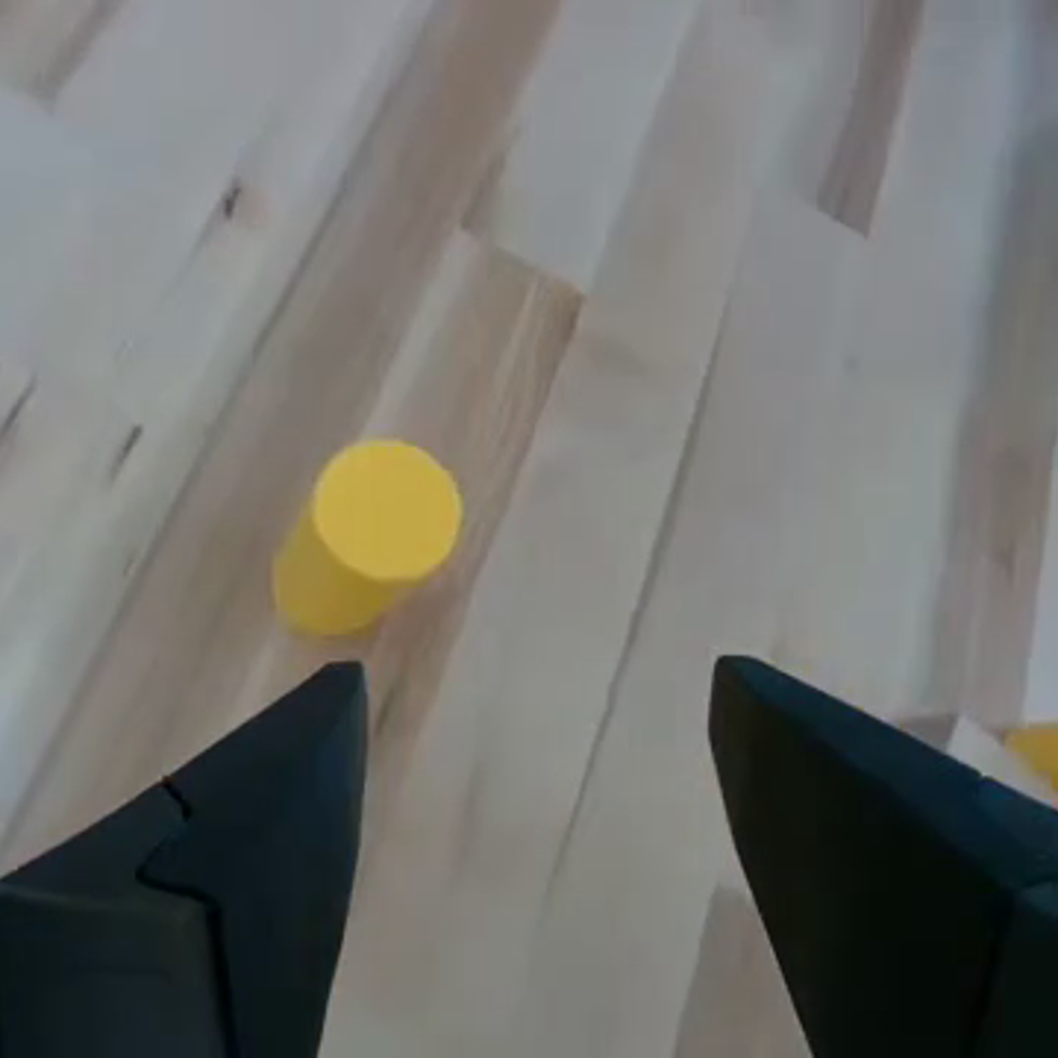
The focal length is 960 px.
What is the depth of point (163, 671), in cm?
22.1
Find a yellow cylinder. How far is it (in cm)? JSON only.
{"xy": [377, 524], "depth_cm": 18.3}
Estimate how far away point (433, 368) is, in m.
0.27
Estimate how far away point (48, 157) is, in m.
0.25
